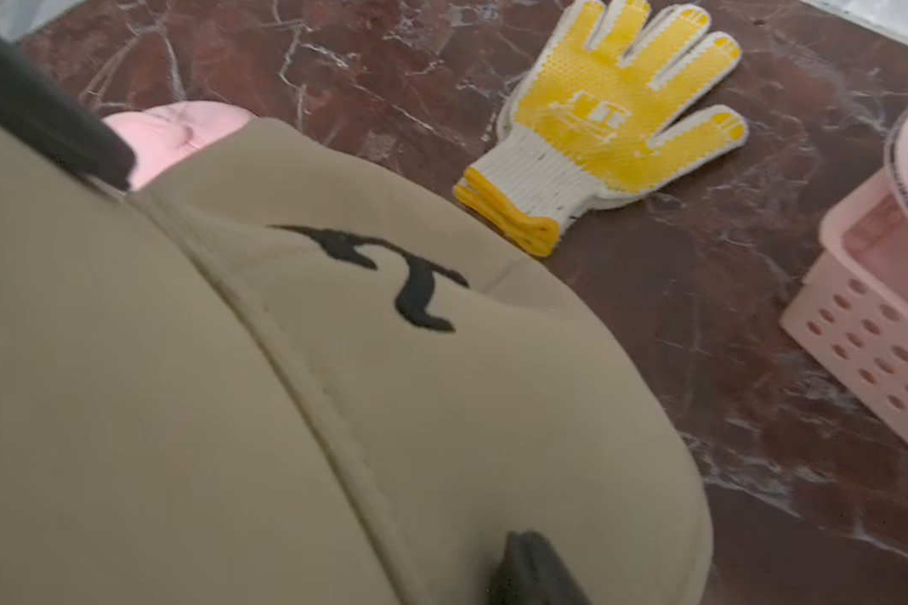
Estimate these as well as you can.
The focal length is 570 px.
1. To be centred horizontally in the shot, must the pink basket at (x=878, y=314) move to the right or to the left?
left
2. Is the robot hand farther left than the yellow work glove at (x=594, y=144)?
yep
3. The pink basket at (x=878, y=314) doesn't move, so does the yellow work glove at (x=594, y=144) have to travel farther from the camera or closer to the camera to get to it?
closer
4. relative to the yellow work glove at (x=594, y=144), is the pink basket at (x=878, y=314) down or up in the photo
down
